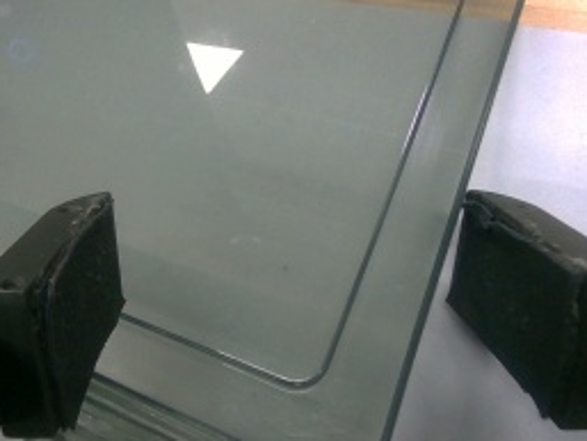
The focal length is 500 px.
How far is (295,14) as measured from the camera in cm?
13.8

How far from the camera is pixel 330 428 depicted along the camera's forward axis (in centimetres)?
8.6

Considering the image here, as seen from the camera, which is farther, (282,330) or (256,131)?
(256,131)

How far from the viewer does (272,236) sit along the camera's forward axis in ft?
0.330

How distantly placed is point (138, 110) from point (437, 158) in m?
0.074

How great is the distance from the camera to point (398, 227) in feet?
0.316

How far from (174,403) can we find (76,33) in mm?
119

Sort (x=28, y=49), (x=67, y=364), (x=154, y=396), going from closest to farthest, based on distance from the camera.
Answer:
(x=67, y=364)
(x=154, y=396)
(x=28, y=49)

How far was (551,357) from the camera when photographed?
2.82 inches

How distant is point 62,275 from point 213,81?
0.261 feet

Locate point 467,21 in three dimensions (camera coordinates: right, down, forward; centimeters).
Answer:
(4.2, -4.9, 12.7)

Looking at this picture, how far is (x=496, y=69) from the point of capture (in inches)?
4.76

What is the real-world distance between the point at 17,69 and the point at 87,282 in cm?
10.8

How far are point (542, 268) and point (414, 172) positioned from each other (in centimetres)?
3.4

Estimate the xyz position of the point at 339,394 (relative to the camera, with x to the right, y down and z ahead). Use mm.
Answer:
(8, 31, 88)

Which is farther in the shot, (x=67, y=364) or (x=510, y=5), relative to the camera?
(x=510, y=5)

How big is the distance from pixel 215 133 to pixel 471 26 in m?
0.068

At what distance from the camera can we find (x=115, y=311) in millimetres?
86

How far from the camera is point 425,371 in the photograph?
4.05 inches

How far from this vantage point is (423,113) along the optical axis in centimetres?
12.0

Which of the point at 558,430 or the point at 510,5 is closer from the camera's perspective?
the point at 558,430

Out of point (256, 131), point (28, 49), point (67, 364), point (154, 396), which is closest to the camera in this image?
point (67, 364)

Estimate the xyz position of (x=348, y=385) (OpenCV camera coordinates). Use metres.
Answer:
(0.010, 0.029, 0.088)
